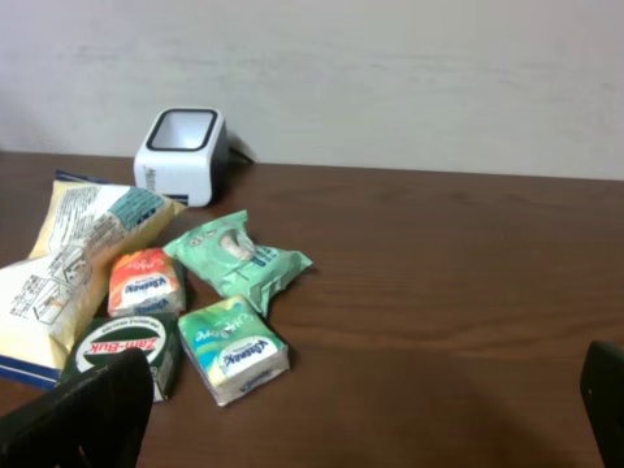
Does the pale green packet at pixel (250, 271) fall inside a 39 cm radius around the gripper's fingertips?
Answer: yep
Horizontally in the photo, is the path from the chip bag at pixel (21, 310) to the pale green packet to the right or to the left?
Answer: right
